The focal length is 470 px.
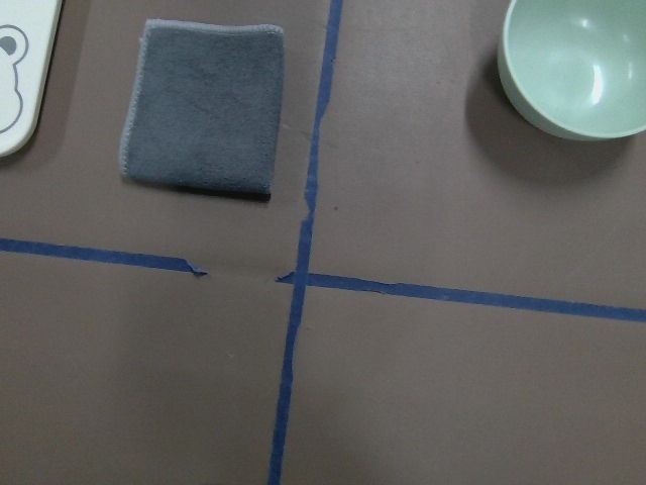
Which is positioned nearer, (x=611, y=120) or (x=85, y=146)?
(x=611, y=120)

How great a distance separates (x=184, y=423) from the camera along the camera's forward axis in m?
0.355

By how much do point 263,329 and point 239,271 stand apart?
4.9 centimetres

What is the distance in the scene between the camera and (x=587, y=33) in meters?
0.369

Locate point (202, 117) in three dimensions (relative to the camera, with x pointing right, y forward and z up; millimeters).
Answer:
(-94, 361, 95)

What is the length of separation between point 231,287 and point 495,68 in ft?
0.894

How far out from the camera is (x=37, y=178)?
36.7cm

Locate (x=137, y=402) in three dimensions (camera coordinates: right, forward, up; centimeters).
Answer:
(-14.2, 35.6, -12.3)

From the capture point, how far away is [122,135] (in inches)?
14.04

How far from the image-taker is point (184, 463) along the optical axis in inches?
13.88

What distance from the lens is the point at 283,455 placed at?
353mm

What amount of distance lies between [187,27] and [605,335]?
0.405 meters

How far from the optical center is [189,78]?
364mm

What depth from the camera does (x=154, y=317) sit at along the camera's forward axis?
360 mm

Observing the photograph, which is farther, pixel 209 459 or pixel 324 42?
pixel 324 42

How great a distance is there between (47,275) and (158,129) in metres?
0.142

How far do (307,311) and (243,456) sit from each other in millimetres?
118

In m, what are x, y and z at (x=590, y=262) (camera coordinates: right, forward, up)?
(0.208, 0.364, -0.017)

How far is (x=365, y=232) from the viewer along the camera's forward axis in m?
0.365

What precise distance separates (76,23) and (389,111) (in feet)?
0.861
